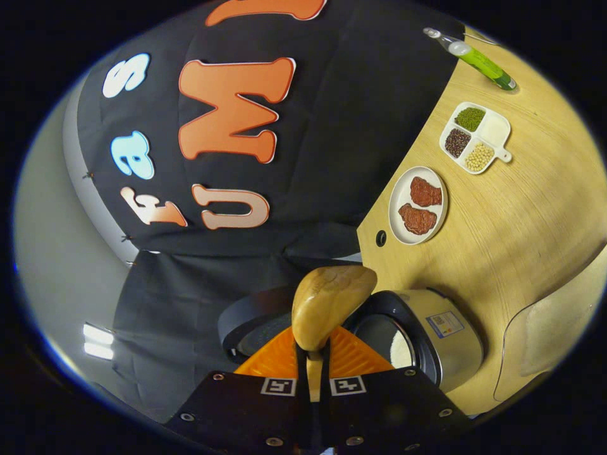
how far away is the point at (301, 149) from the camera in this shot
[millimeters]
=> 561 mm
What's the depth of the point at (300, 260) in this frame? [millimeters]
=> 1076 mm
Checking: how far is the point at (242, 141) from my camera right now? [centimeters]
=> 53.1 cm
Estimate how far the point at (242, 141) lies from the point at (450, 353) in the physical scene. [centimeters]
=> 68.8 cm
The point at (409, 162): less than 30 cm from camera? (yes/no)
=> no
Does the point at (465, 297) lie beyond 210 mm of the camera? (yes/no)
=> yes
